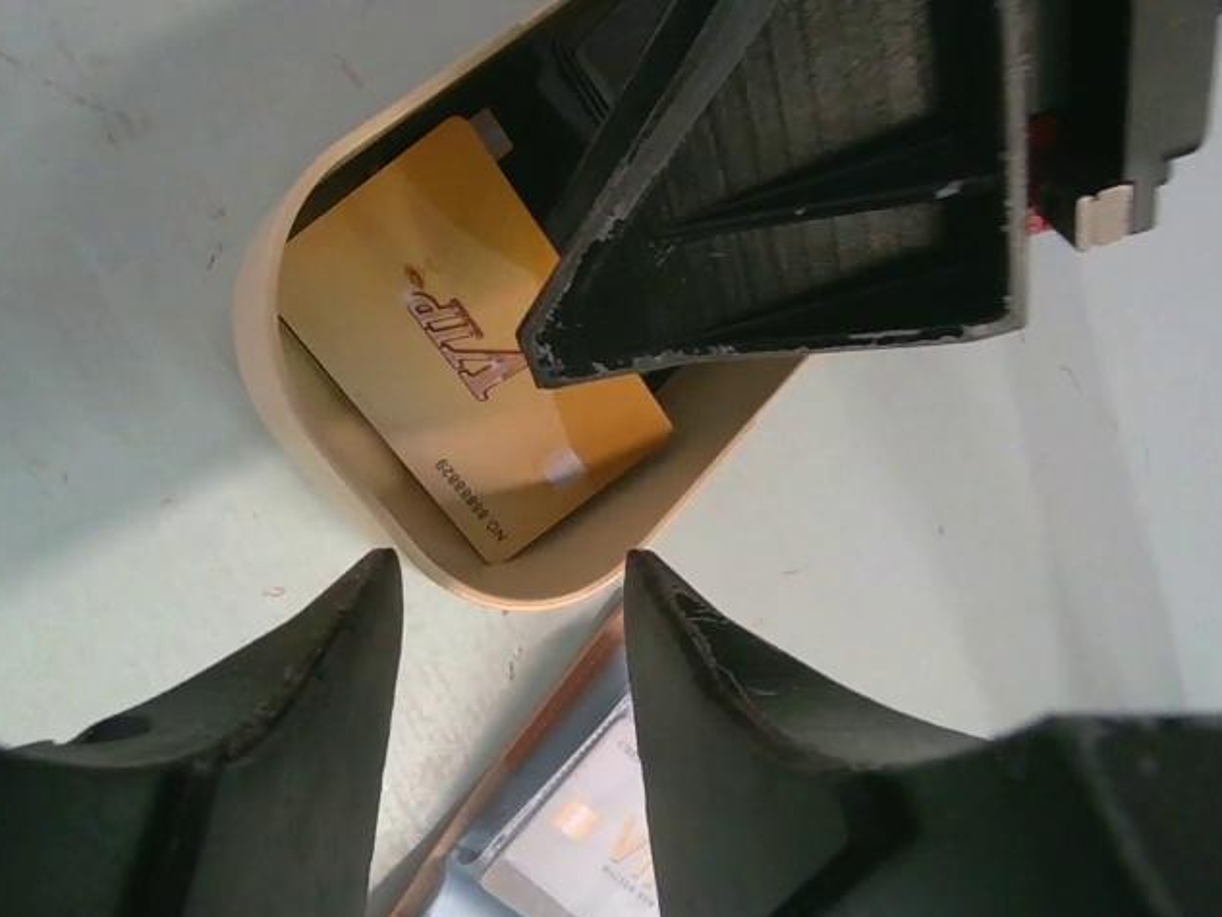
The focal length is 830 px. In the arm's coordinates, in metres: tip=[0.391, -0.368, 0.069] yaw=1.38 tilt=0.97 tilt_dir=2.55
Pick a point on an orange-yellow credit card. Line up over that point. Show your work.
Orange-yellow credit card: at (470, 369)
Where the gripper would land: (448, 549)
Error right in the picture ≈ 0.008 m
Error up in the picture ≈ 0.038 m
Picture right, in the arm's axes = (cos(yaw), sin(yaw)) = (cos(1.38), sin(1.38)) = (0.190, 0.982)
Picture up, in the arm's axes = (-sin(yaw), cos(yaw)) = (-0.982, 0.190)
Move = error right × picture right + error up × picture up = 0.008 × (0.190, 0.982) + 0.038 × (-0.982, 0.190) = (-0.036, 0.015) m
Goal = tip + move = (0.391, -0.368) + (-0.036, 0.015) = (0.355, -0.353) m
Length of the move = √((-0.036)² + 0.015²) = 0.039 m
Lined up before the move (within 0.02 m)? 0.039 ≥ 0.02, so no
